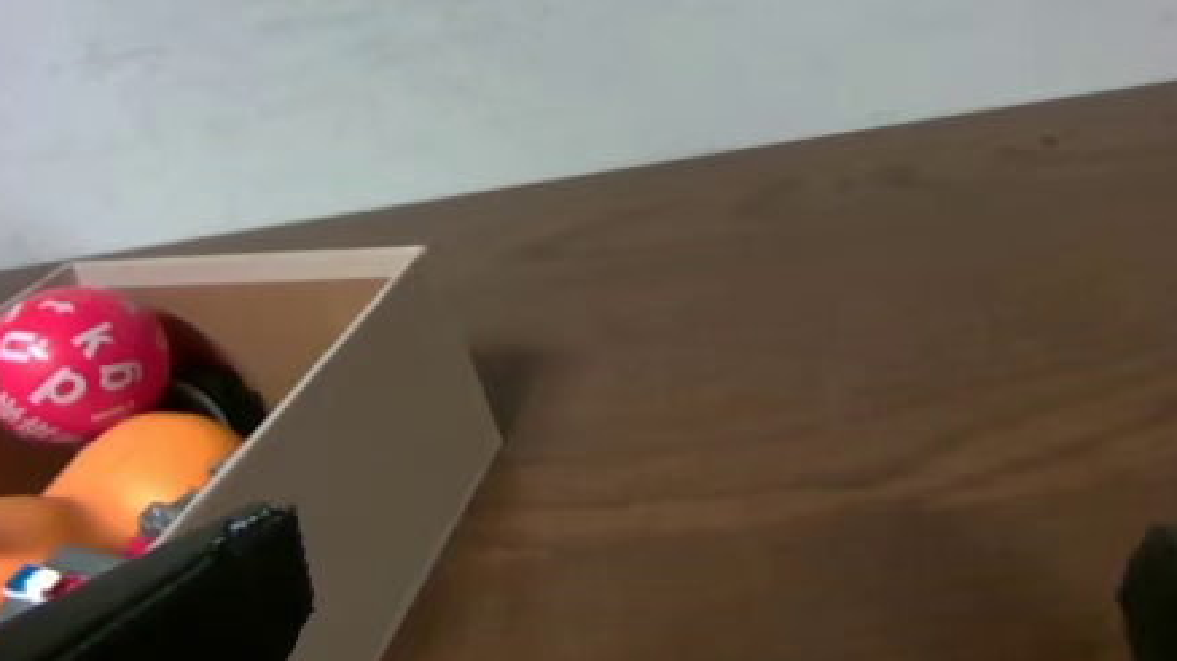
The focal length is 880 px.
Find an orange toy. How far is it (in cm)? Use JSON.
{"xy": [151, 460], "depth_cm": 32.2}
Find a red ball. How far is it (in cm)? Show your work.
Pixel: (73, 361)
Opposite edges: (71, 288), (71, 442)
Span in the image = 442 - 288 = 154 px
Actual span ≈ 6.1 cm
Depth = focal length × actual span / span in the image = 880 × 6.1 / 154 = 34.9 cm
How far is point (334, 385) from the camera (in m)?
0.29
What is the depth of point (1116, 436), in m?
0.33
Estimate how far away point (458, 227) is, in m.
0.59
